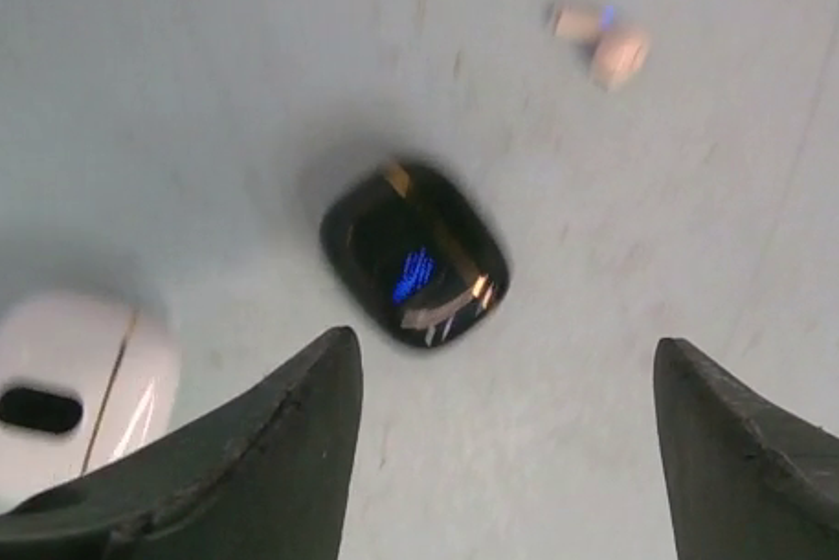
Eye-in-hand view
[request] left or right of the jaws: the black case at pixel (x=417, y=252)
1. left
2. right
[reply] 1. left
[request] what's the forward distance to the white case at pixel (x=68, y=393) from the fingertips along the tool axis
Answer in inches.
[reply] 0.6 in
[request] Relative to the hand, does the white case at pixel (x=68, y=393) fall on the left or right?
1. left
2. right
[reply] 1. left
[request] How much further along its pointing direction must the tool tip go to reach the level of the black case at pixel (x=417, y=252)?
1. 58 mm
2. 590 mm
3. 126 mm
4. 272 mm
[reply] 1. 58 mm
